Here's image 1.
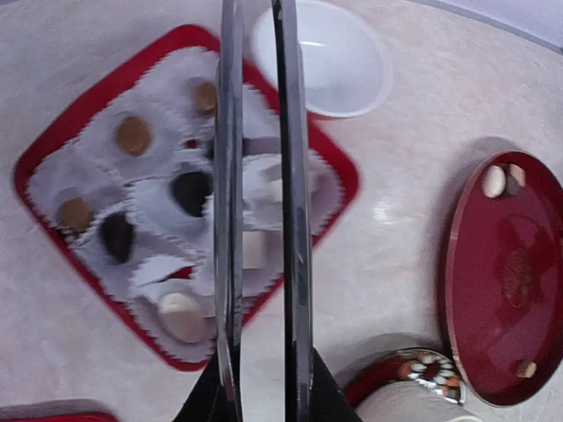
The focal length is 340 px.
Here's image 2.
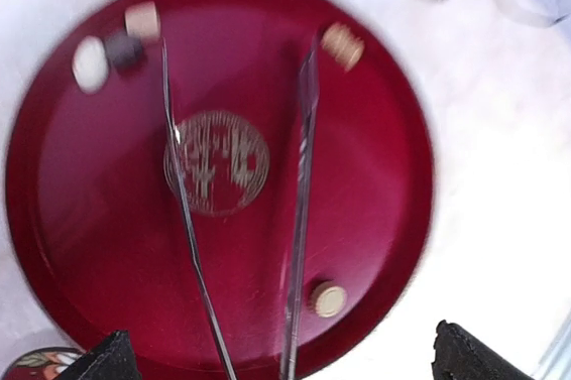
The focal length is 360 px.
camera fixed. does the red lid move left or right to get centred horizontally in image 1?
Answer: Left.
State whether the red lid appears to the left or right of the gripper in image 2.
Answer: Left.
